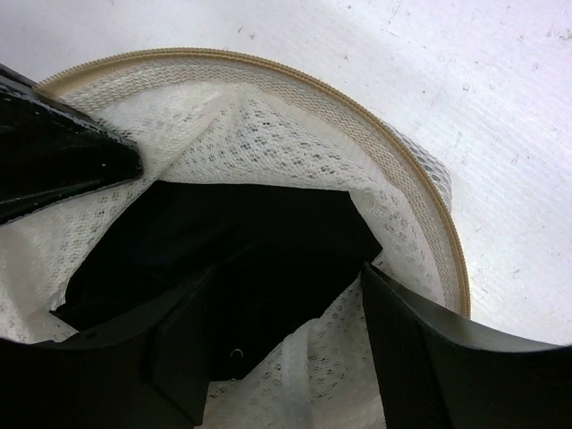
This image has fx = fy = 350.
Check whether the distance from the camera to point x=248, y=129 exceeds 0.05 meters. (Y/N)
Y
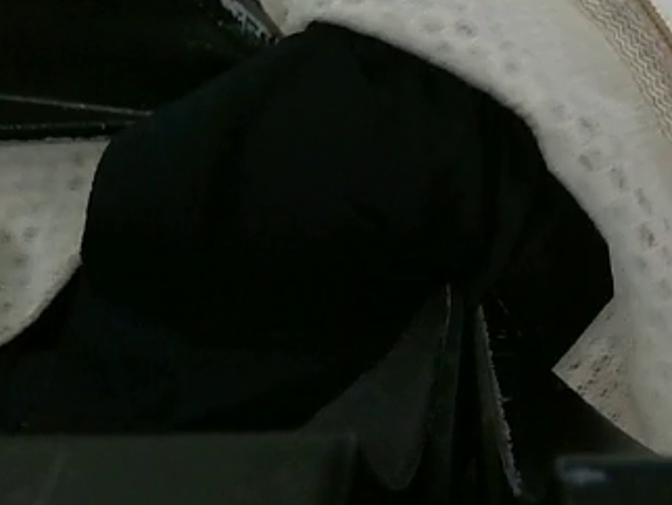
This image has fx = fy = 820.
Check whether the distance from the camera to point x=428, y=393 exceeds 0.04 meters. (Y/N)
Y
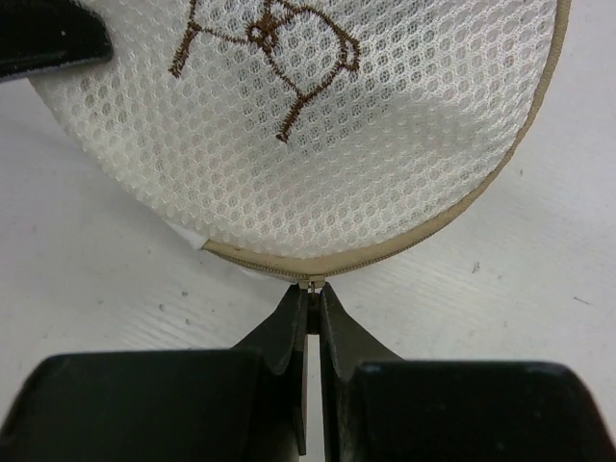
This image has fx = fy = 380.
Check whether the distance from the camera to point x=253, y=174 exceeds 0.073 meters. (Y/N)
Y
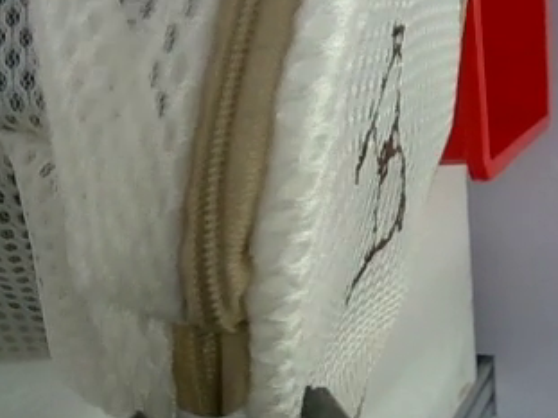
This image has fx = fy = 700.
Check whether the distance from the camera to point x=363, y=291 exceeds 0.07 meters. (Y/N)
Y
